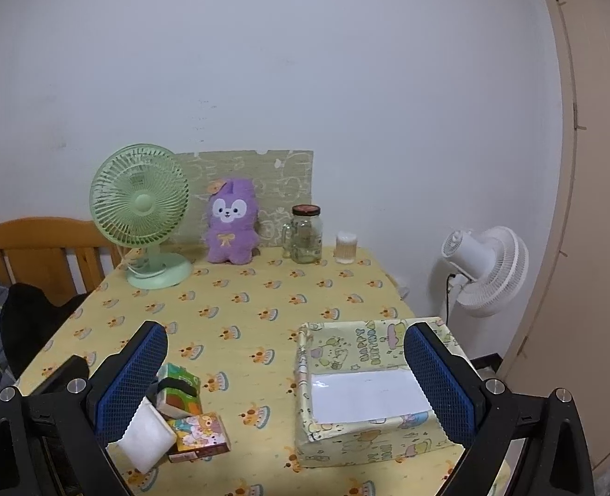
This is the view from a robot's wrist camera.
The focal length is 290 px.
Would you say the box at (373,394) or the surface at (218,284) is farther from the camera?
surface at (218,284)
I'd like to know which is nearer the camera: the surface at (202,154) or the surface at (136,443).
surface at (136,443)
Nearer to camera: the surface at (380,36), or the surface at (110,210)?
surface at (110,210)
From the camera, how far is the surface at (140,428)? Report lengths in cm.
22.1
